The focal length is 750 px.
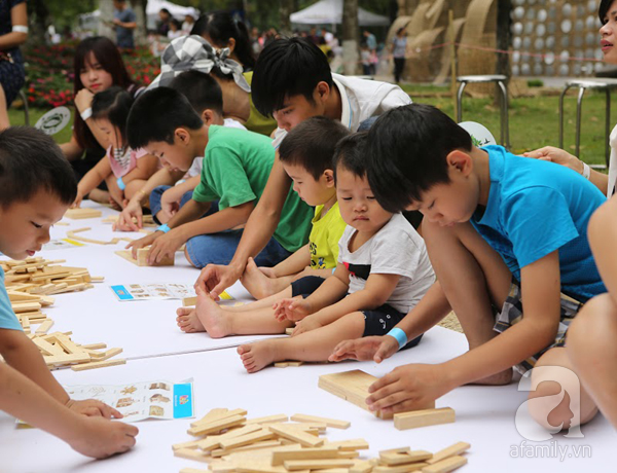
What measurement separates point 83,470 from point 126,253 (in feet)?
8.11

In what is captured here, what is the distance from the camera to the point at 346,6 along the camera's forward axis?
46.4 feet

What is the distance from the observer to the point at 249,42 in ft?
17.3

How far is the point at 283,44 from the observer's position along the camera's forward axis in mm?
3303

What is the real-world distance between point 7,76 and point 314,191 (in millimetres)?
3686

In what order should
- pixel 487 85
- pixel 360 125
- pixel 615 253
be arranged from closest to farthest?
pixel 615 253, pixel 360 125, pixel 487 85

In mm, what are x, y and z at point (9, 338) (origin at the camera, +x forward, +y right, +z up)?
(1878, -751, -257)

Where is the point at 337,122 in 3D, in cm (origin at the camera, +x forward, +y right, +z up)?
(307, 12, 47)

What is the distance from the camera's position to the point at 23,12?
18.6ft

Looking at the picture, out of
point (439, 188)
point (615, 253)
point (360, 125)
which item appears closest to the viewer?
point (615, 253)

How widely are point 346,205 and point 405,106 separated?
649 mm

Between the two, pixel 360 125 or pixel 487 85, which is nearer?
pixel 360 125

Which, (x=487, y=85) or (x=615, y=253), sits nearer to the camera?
(x=615, y=253)

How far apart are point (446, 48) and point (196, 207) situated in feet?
34.5

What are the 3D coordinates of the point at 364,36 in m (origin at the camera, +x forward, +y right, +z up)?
(24.86, 1.87, 6.66)

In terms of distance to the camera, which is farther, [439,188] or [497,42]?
[497,42]

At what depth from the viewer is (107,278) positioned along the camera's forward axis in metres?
3.68

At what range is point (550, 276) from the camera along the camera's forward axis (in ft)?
6.10

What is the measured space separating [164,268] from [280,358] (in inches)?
63.2

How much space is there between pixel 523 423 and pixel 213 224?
211 centimetres

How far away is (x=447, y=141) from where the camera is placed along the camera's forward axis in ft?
6.23

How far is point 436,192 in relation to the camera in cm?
190

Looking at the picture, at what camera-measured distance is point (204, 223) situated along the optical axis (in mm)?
3732
